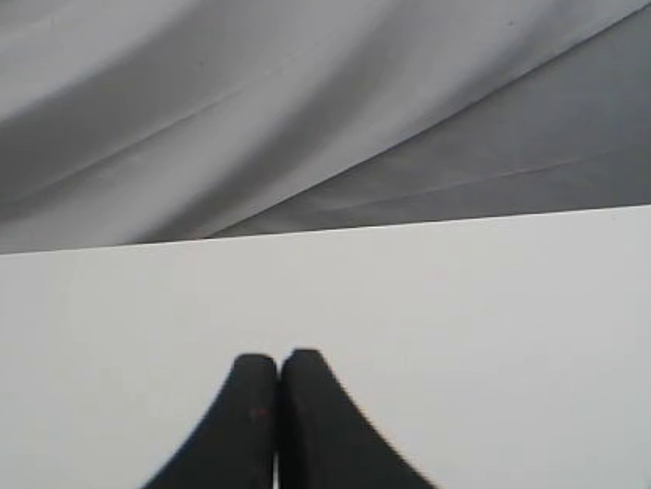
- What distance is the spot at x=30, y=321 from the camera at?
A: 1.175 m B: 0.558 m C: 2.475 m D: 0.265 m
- B
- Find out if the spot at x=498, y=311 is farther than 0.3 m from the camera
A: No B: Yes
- B
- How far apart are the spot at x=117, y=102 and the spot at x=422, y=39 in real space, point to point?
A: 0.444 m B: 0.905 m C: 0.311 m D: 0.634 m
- A
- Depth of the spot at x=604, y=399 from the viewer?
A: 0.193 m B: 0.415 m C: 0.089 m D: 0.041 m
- B
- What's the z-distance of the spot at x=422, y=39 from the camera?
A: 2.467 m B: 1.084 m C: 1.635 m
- B
